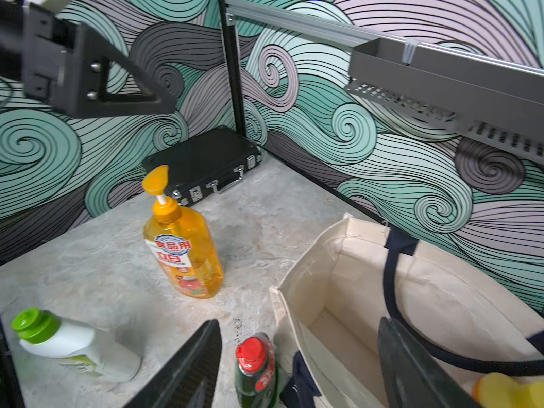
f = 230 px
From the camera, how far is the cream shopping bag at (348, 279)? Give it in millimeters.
The camera is 360 mm from the cream shopping bag at (348, 279).
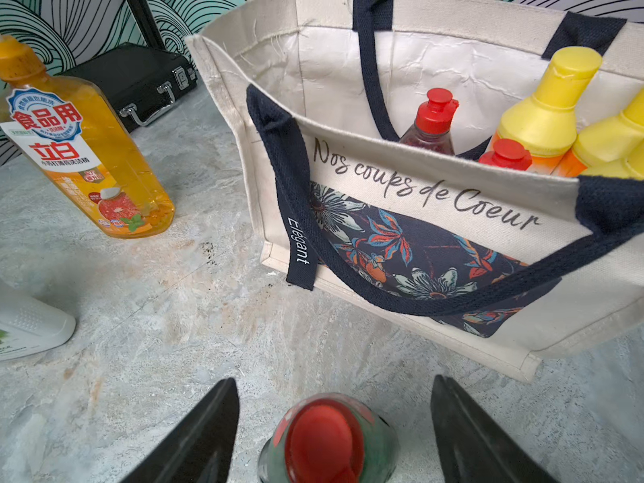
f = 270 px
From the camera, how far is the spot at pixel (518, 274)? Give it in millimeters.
The camera is 159 mm from the spot at pixel (518, 274).
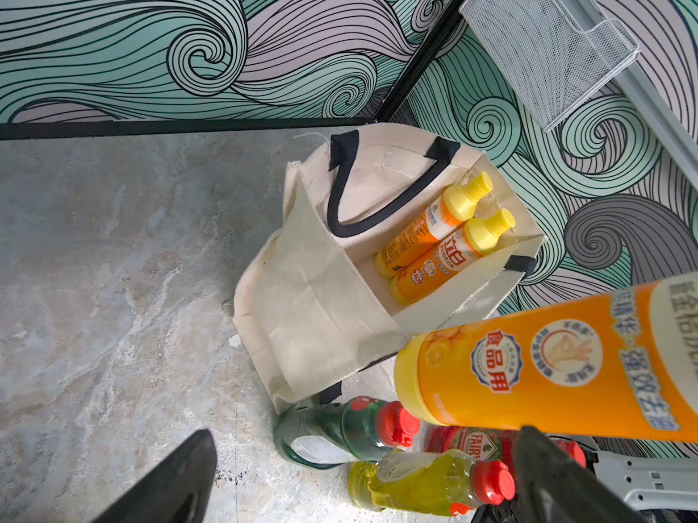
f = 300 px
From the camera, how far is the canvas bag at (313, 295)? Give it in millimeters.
The camera is 249 mm from the canvas bag at (313, 295).
